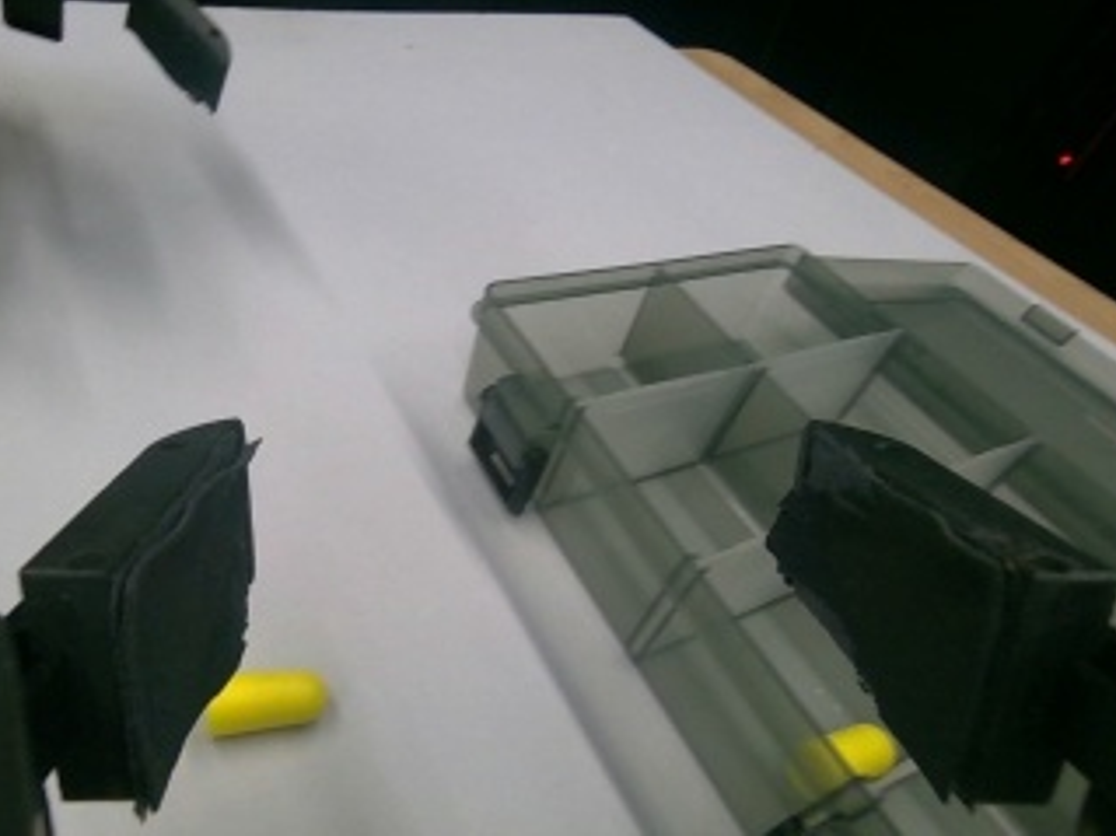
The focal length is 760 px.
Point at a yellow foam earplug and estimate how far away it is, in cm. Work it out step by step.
Location: (267, 701)
Edge pixels: (262, 673), (270, 729)
Apparent span = sqrt((270 - 262)^2 + (729 - 673)^2) = 57 px
Real span: about 1.1 cm
Distance from the camera = focal length * real span / apparent span = 760 * 1.1 / 57 = 14.7 cm
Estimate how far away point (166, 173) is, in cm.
30.4
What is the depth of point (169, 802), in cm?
14.7
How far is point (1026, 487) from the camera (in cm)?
21.3
